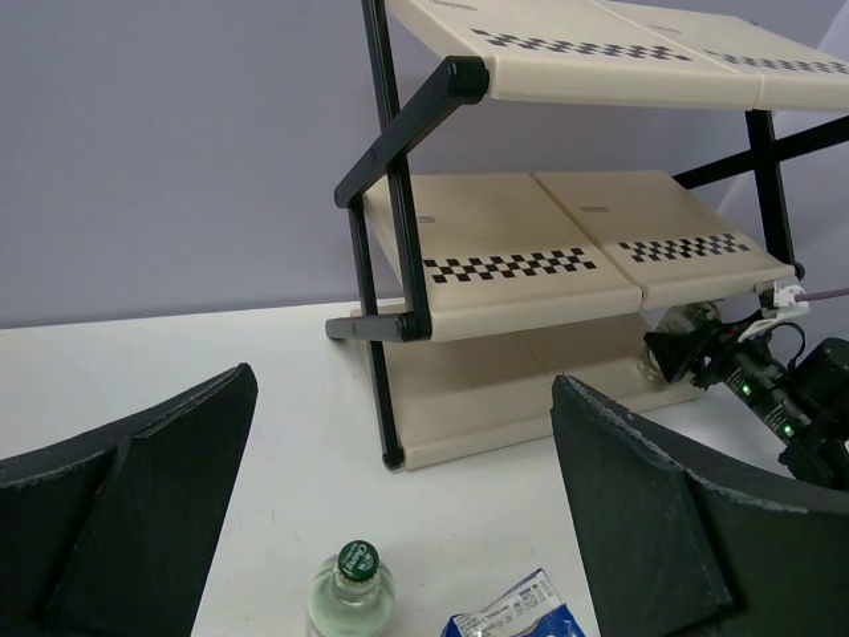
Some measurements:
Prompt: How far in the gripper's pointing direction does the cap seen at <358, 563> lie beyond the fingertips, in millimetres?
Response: Around 11 millimetres to go.

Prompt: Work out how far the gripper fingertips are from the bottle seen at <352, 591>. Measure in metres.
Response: roughly 0.25 metres

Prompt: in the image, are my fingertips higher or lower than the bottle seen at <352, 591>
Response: The fingertips are higher in the image.

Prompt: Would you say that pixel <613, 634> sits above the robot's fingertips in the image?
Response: No.

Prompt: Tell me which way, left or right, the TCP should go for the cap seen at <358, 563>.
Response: Left, no doubt.

